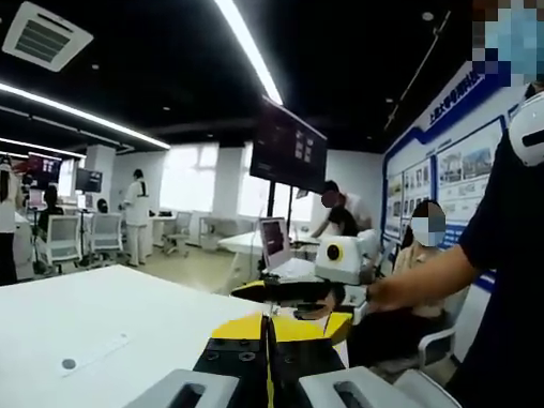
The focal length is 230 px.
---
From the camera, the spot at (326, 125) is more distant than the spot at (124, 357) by 360 centimeters.
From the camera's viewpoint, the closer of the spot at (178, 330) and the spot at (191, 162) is the spot at (178, 330).
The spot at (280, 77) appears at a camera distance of 268 centimeters.
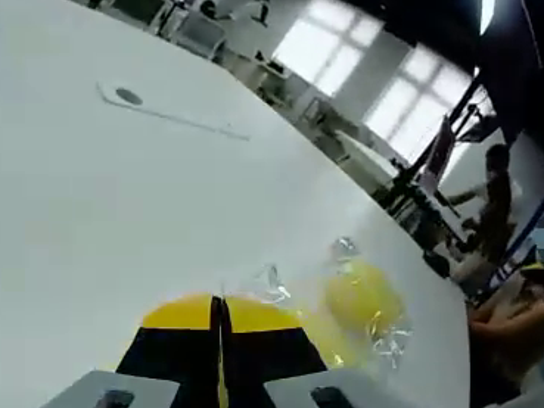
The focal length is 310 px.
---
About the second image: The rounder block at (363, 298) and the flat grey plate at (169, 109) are 36 centimeters apart.
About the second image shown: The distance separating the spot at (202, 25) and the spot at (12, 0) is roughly 272 centimeters.
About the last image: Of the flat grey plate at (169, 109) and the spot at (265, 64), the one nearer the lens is the flat grey plate at (169, 109).
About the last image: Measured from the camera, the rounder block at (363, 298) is 27 centimeters away.
